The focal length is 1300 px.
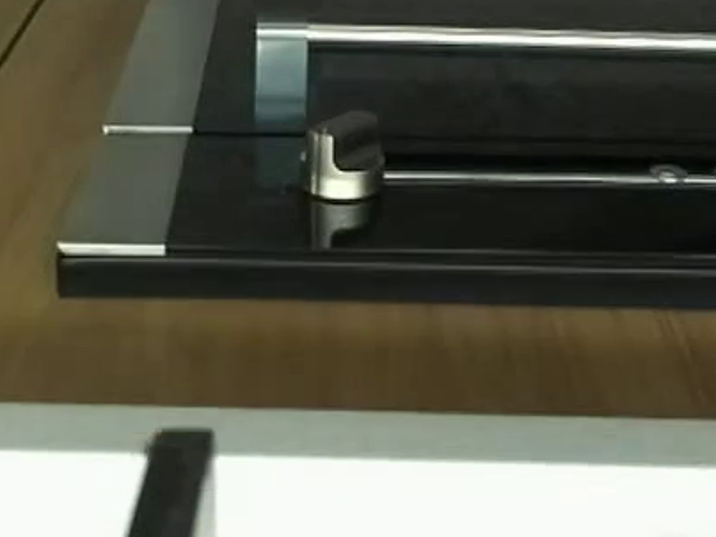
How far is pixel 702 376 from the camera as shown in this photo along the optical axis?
504mm

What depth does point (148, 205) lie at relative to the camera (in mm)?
583

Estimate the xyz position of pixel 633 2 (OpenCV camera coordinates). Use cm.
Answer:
(15.4, -14.9, 74.3)

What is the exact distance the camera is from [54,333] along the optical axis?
0.519m

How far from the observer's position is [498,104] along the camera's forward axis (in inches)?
27.11

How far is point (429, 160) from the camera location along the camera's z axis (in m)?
0.636

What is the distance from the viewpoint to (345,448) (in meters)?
0.413

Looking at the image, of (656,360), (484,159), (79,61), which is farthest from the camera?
(79,61)

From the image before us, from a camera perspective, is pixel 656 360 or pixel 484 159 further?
pixel 484 159

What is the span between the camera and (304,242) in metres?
0.556

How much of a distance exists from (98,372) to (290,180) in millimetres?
162

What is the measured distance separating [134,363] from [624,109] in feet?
1.044

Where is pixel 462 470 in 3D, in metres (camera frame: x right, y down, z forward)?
(0.033, 0.063, 0.408)

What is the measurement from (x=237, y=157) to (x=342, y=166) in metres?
0.077

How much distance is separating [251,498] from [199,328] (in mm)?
127

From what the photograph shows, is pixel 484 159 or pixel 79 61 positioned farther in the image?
pixel 79 61

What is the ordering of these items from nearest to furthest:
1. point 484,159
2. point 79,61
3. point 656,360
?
1. point 656,360
2. point 484,159
3. point 79,61

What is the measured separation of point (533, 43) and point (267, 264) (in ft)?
0.693

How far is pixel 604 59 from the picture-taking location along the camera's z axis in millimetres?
687

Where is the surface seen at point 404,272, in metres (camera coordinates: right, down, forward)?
(0.019, 0.002, 0.547)

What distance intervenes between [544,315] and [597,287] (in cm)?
2.7

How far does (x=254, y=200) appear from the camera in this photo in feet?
1.947
